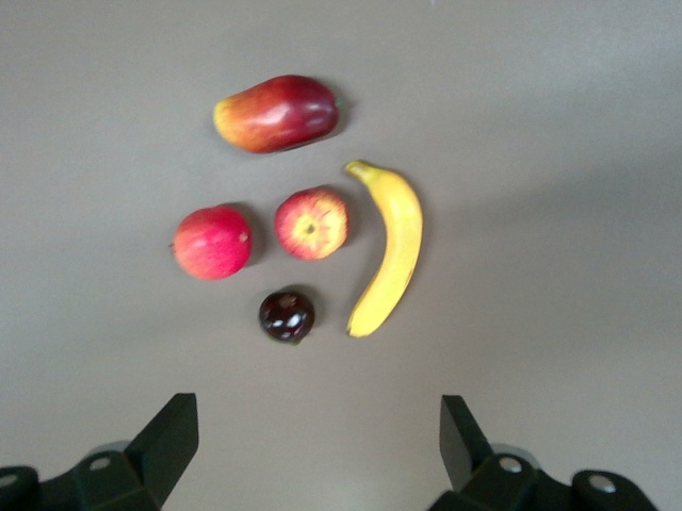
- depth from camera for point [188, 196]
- 464 mm
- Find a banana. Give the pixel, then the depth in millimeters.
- [389, 250], 421 mm
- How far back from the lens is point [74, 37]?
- 428 mm
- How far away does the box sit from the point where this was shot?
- Box not visible
